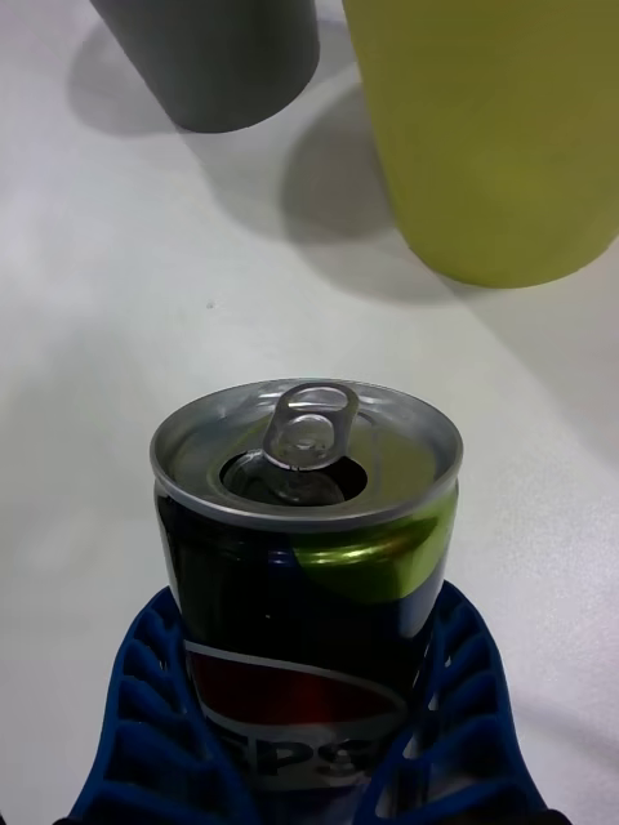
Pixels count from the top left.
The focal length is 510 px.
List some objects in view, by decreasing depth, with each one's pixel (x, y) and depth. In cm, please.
- gray cup: [213, 66], 37.8 cm
- yellow cup: [495, 123], 20.3 cm

